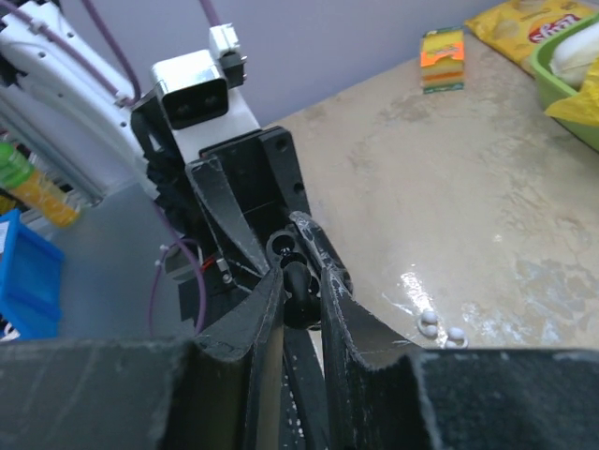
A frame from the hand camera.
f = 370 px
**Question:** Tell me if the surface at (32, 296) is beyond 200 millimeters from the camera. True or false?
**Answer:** true

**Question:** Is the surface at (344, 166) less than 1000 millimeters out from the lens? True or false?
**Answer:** true

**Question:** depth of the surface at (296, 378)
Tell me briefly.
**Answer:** Estimated at 430 millimeters.

